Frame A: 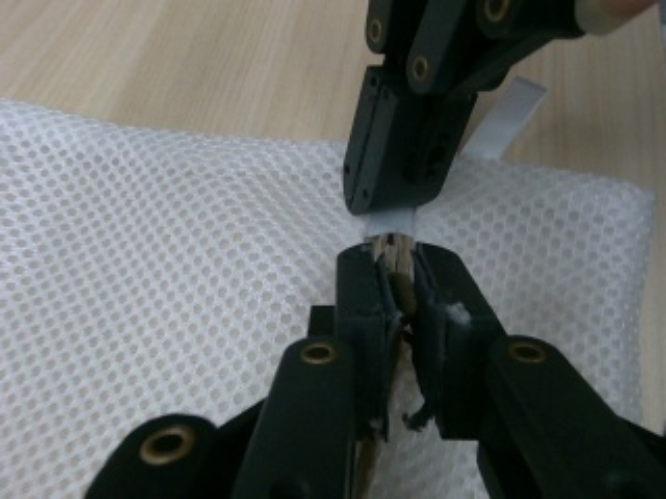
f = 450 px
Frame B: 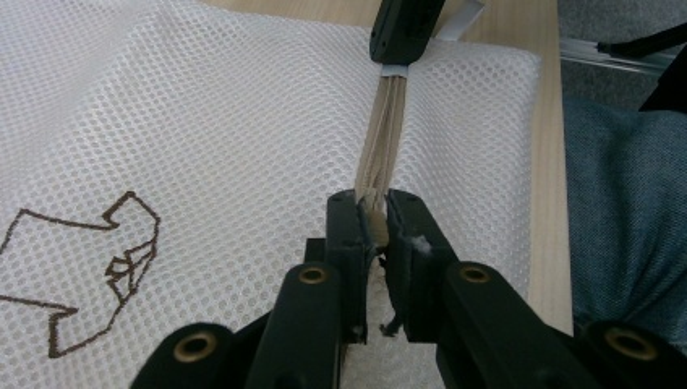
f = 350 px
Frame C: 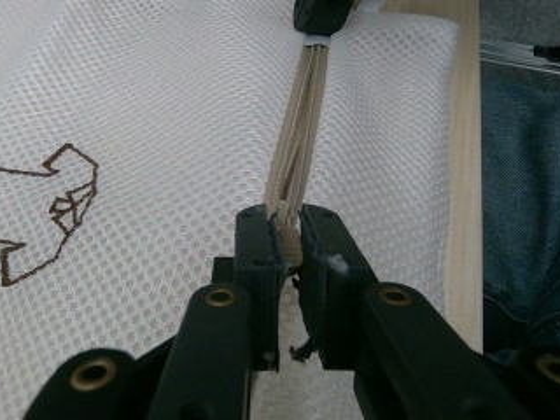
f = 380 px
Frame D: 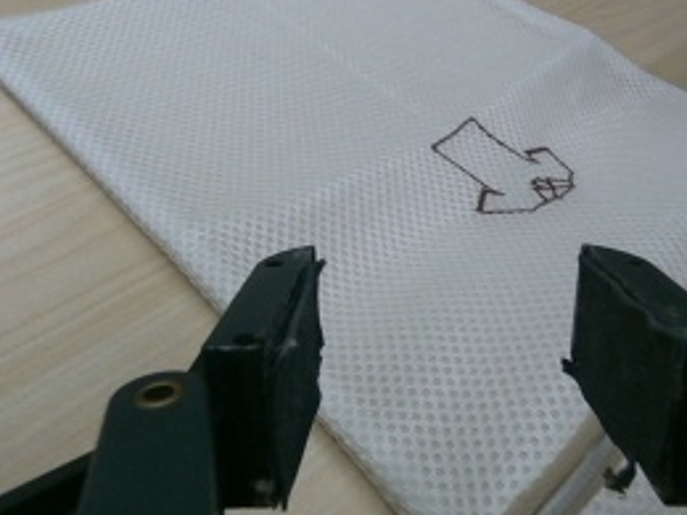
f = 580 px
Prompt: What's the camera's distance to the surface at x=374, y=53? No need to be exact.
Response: About 313 millimetres from the camera.

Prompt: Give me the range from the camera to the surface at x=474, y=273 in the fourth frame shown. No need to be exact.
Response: Looks like 220 millimetres.

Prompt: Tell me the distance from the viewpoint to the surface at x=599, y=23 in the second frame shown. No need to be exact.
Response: Roughly 1015 millimetres.

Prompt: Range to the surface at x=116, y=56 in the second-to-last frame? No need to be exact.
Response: 192 millimetres, roughly.

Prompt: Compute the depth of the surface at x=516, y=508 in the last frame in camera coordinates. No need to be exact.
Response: About 164 millimetres from the camera.

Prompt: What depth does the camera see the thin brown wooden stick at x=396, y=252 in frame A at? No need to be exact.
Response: About 110 millimetres.

